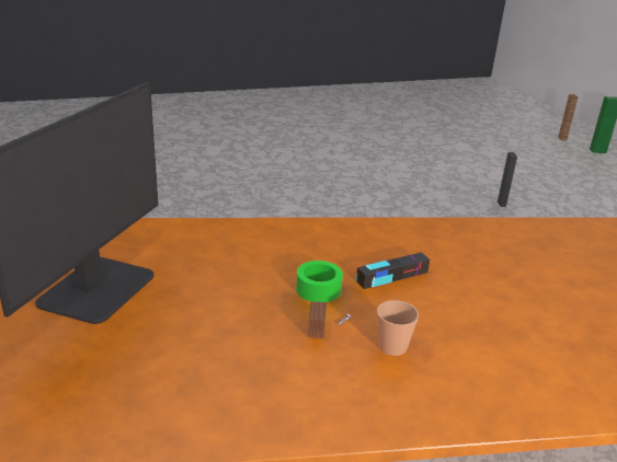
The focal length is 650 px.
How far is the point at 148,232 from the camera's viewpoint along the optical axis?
1.740 metres

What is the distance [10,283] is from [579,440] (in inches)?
42.61

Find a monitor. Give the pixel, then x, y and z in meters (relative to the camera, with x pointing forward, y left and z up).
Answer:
(70,207), at (1.346, 0.472, 0.047)

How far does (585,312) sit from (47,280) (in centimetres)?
119.2

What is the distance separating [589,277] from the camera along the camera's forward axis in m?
1.654

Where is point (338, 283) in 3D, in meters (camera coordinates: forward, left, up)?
(1.497, -0.069, -0.120)

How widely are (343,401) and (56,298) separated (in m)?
0.671

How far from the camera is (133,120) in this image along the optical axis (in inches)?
58.38

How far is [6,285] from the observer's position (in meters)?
1.224

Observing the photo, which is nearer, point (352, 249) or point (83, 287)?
point (83, 287)

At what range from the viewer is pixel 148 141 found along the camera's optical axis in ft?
5.115

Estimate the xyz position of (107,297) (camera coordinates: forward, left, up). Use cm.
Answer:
(146.6, 43.5, -14.5)

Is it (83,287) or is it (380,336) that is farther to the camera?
(83,287)

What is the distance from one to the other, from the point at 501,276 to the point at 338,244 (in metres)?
0.433

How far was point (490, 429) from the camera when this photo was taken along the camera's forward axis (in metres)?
1.174

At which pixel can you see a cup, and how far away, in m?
(396, 334), 1.309 m

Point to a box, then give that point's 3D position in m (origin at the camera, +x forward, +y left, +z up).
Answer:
[392, 270], at (1.572, -0.205, -0.097)

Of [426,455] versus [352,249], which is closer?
[426,455]

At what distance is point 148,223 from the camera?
5.843 feet

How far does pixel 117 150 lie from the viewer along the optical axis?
1453 millimetres
